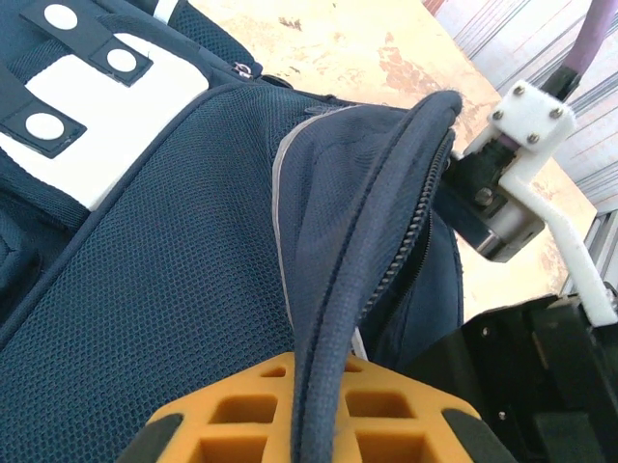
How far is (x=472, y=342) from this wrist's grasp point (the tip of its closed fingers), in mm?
62

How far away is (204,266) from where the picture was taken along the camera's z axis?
16.1 centimetres

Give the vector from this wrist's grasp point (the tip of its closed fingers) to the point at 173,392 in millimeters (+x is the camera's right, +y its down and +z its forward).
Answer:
(-48, 25, 41)

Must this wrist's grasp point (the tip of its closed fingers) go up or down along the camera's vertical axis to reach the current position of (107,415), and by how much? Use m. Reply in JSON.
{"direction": "down", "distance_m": 0.027}

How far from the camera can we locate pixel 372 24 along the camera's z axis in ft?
1.665

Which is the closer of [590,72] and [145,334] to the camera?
[145,334]

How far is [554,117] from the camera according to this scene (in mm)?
119

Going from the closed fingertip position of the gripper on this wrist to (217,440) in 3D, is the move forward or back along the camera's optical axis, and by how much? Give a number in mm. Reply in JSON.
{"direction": "back", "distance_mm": 35}

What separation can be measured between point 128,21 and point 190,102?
68 mm

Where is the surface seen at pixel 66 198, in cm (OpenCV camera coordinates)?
(-10.1, -1.3, 15.8)

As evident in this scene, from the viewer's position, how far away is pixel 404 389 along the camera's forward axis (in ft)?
0.229

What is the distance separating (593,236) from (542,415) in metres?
0.561

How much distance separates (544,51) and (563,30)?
0.035 meters

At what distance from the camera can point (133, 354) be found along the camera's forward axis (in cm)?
13.2

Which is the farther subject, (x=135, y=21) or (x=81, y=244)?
(x=135, y=21)

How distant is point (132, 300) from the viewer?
5.59 inches

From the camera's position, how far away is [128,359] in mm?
131

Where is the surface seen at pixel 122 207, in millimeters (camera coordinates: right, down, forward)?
(-79, -9, 162)

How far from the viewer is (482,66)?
0.651 m

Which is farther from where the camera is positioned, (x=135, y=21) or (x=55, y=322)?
(x=135, y=21)

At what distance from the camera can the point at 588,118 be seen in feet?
1.923

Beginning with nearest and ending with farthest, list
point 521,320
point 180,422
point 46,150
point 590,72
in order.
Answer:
point 180,422 < point 521,320 < point 46,150 < point 590,72

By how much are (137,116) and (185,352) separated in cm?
12.1

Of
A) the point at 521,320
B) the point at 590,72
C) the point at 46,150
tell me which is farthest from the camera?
the point at 590,72

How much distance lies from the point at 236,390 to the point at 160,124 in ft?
0.520

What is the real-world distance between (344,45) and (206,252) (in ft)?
1.252

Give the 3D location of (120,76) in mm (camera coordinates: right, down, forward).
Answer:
(-97, -80, 196)
